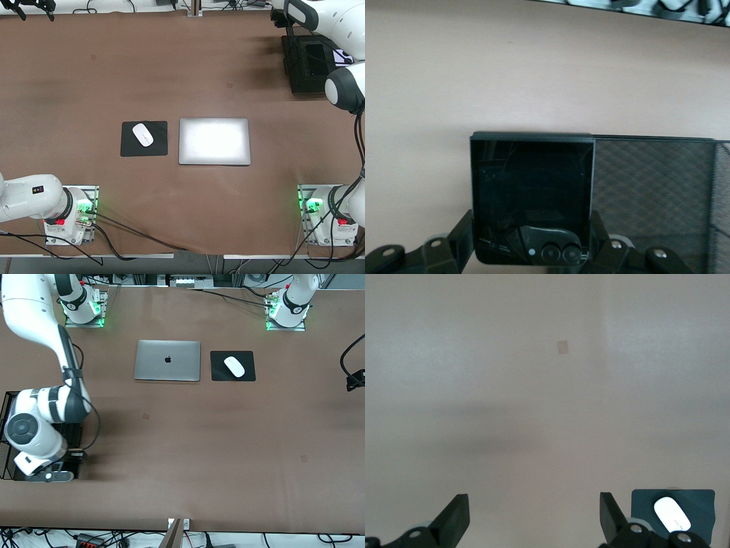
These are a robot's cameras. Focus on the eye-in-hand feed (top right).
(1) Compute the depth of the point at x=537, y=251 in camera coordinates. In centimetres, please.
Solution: Depth: 13.5 cm.
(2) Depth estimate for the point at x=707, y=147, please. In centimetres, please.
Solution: 33.7 cm.
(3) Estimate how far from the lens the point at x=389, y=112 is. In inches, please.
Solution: The depth is 11.0 in.
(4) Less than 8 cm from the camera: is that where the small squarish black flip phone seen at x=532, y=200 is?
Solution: Nope.
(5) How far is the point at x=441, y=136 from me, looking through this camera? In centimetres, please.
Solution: Close to 28.8 cm.
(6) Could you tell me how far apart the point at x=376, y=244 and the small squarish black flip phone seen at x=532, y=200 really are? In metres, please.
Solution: Just about 0.278 m.
